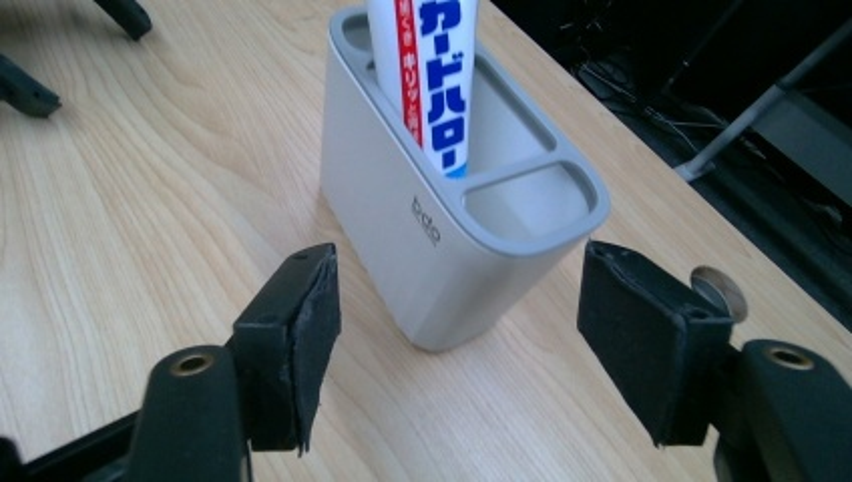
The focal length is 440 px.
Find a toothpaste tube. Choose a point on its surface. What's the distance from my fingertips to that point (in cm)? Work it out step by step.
Where the fingertips would meet: pixel (459, 266), depth ≈ 11.2 cm
Toothpaste tube: pixel (420, 29), depth ≈ 17.1 cm
Forward = object depth − fingertip depth = 17.1 − 11.2 = 5.9 cm
Right of the fingertips ≈ -1.1 cm
Down from the fingertips ≈ -9.0 cm
Total distance = √(forward² + right² + down²) = √(5.9² + (-1.1)² + (-9.0)²) = 10.8 cm
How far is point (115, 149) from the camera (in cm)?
26.5
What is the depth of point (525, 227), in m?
0.22
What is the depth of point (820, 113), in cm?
130.3
